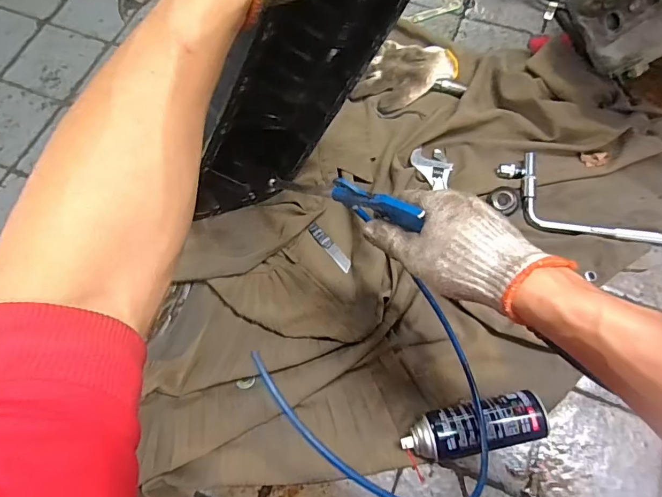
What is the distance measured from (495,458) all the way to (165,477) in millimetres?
425

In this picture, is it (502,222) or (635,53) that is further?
(635,53)

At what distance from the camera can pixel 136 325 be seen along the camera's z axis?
23.1 centimetres

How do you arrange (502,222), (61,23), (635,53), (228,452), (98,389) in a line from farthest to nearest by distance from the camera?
1. (61,23)
2. (635,53)
3. (228,452)
4. (502,222)
5. (98,389)

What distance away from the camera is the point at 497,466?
557 mm

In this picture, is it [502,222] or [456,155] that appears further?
[456,155]

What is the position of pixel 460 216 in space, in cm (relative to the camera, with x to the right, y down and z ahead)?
(10.2, -2.5, 33.6)

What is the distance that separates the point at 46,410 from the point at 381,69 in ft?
2.404

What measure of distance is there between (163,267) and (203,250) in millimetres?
418

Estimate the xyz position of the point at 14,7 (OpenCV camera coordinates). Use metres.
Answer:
(-0.605, -0.461, 0.818)

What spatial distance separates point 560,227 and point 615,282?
11.2 cm

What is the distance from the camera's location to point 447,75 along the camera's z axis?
0.740m

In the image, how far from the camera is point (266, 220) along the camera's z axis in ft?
2.185

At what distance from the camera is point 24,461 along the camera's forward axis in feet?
0.487

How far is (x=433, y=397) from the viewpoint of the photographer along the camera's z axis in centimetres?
58.8

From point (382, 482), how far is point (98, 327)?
0.483m

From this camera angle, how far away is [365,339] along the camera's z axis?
0.590 metres

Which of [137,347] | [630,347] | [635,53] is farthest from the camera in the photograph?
[635,53]

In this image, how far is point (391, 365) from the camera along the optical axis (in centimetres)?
60.6

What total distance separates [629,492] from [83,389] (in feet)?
2.138

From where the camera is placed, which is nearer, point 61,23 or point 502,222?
point 502,222

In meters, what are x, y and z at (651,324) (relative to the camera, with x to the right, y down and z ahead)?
(0.201, 0.048, 0.268)

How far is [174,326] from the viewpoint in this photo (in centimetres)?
63.2
